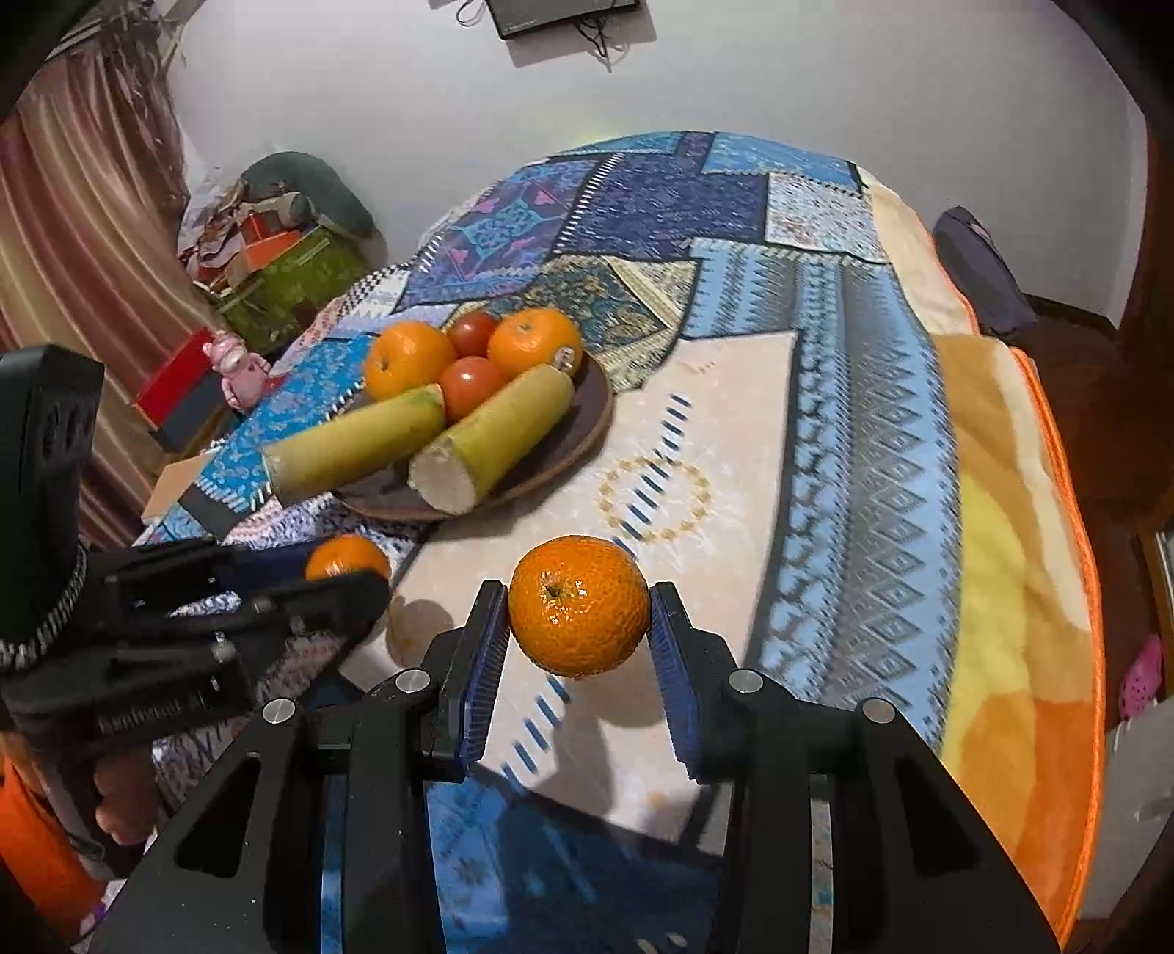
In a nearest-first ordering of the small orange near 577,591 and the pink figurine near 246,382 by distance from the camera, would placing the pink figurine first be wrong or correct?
Wrong

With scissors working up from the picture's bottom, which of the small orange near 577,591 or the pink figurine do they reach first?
The small orange

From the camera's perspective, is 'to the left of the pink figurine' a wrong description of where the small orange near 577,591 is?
Yes

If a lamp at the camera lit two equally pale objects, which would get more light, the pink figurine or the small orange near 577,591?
The small orange

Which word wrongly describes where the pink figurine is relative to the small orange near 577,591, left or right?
Right

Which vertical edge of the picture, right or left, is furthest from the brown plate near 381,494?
Right

